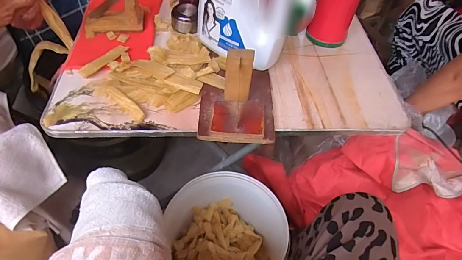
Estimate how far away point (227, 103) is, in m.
0.440
